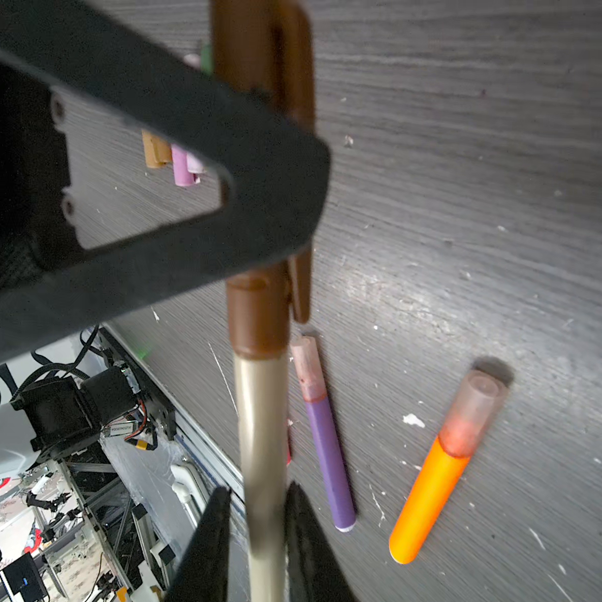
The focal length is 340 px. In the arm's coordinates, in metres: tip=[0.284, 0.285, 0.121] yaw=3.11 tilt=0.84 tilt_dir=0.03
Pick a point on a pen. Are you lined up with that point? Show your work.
Pen: at (482, 392)
Going straight down, the gripper lands at: (426, 344)
Error right in the image ≈ 0.028 m
Error up in the image ≈ -0.002 m
Image right, in the arm's axes = (cos(yaw), sin(yaw)) = (cos(3.11), sin(3.11)) = (-1.000, 0.032)
Image up, in the arm's axes = (-sin(yaw), cos(yaw)) = (-0.032, -1.000)
Move = error right · image right + error up · image up = 0.028 · (-1.000, 0.032) + (-0.002) · (-0.032, -1.000) = (-0.028, 0.003) m
New position = tip + move = (0.284, 0.285) + (-0.028, 0.003) = (0.256, 0.288) m
Length of the move = √((-0.028)² + 0.003²) = 0.028 m
Lined up (within 0.02 m)? 0.028 ≥ 0.02, so no
